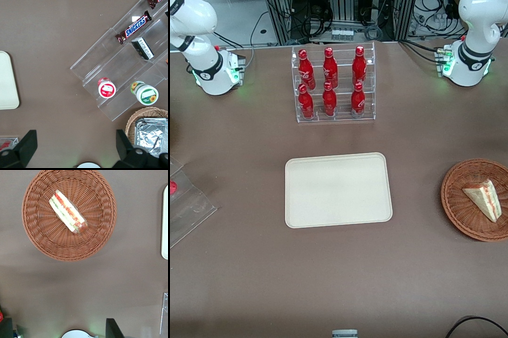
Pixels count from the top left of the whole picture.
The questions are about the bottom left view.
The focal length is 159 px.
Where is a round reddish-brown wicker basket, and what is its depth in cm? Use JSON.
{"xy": [43, 239], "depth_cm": 54.8}
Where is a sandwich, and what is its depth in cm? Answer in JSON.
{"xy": [67, 211], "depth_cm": 44.2}
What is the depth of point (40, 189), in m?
0.486
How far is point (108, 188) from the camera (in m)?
0.458
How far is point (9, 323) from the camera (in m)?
0.142
